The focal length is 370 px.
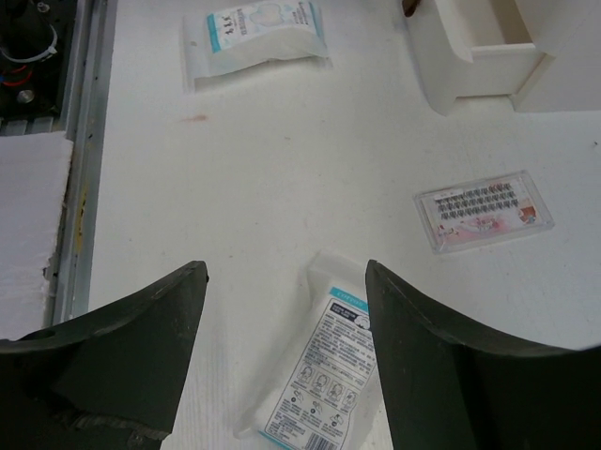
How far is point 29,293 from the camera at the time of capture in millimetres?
339

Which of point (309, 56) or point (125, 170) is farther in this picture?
point (309, 56)

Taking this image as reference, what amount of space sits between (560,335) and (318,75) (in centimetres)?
36.4

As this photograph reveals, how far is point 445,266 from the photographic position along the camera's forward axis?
0.342 meters

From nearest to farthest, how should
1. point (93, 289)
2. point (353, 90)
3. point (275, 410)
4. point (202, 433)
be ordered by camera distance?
point (275, 410), point (202, 433), point (93, 289), point (353, 90)

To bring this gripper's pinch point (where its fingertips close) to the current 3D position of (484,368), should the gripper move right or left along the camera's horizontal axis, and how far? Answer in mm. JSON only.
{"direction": "right", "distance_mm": 35}

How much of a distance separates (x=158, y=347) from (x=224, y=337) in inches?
9.04

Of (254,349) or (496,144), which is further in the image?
(496,144)

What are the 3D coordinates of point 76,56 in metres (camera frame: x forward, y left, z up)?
(0.456, 0.281, 0.218)

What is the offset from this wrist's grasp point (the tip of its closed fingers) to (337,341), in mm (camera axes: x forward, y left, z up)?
(127, -34, -67)

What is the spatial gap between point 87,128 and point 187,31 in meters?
0.166

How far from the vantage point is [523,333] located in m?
0.318

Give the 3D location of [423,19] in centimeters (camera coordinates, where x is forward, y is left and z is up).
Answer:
(40.7, -13.8, 23.6)

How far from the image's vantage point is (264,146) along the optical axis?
0.399m

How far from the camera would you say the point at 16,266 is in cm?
35.0

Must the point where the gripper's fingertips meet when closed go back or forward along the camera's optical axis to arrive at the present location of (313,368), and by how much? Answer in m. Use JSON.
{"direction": "forward", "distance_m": 0.120}

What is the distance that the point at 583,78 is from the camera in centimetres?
36.3

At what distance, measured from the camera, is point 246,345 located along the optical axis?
1.047ft

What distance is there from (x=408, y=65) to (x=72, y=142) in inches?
15.68

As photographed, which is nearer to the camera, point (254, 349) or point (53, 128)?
point (254, 349)

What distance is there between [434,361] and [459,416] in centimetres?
1.3

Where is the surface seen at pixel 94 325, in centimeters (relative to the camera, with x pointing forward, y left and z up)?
(8.3, 4.7, -2.2)

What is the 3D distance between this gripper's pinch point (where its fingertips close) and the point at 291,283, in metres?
0.193

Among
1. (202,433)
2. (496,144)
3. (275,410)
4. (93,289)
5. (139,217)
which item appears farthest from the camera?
(496,144)

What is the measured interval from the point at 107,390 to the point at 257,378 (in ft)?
0.820

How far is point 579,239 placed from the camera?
34.9 cm

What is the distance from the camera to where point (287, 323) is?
0.325 m
